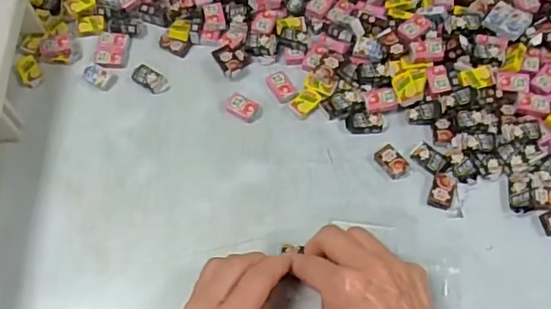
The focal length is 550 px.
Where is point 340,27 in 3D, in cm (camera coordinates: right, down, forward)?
(5.7, -11.2, 48.5)

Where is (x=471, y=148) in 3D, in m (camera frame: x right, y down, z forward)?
(0.154, -0.005, 0.433)

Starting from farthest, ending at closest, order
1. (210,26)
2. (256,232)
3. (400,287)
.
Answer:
(210,26) → (256,232) → (400,287)

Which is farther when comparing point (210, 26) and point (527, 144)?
point (210, 26)

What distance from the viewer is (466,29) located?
46.9 centimetres

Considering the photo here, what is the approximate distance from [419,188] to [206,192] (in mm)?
167

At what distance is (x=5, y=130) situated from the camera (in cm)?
45.8

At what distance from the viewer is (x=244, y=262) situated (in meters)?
0.374

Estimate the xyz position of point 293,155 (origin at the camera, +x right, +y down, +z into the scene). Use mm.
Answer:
(14, 1, 452)

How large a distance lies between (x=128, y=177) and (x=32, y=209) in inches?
3.11

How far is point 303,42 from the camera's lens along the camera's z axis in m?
0.481

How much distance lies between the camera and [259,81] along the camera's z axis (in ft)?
1.576

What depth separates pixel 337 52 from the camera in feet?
1.570

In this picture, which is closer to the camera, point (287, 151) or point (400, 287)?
point (400, 287)

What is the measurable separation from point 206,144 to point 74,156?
110mm

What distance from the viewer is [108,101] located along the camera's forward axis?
0.480 m

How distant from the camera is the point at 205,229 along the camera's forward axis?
422 millimetres

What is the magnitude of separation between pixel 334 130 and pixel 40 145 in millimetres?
246

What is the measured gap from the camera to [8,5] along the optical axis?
1.445 ft

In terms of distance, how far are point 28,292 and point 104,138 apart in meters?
0.134

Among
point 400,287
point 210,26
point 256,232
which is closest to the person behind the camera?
point 400,287

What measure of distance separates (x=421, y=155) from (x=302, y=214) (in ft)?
0.346

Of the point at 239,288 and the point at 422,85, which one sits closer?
the point at 239,288
